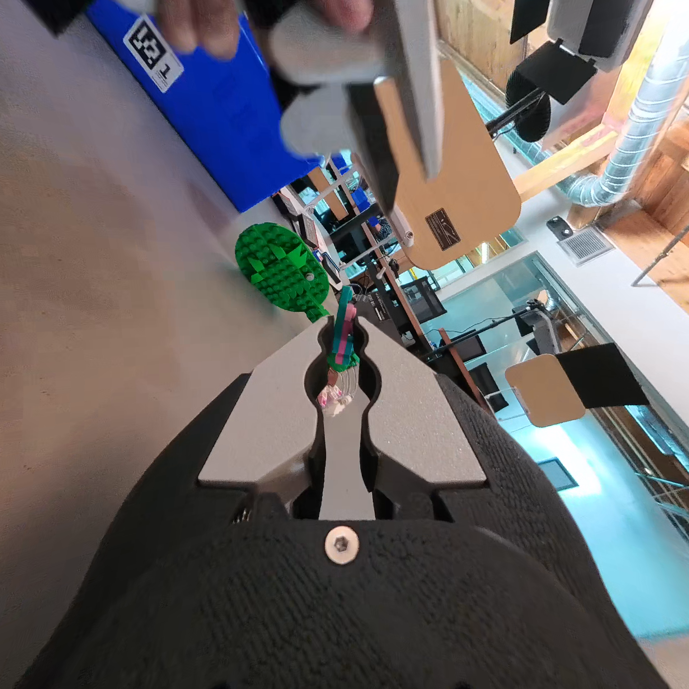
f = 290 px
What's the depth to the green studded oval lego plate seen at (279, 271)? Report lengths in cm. The distance from the camera to the green studded oval lego plate seen at (279, 271) is 25.5 centimetres.
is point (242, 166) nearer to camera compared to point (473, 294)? yep
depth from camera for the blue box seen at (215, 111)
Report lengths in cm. Measured from the camera, the blue box seen at (215, 111) is 26.6 centimetres away.
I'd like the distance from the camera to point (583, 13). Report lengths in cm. Measured from the camera, point (583, 13) is 55.5 centimetres away.
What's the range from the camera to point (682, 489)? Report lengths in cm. The photo places point (682, 489) at a depth of 272.6 centimetres.
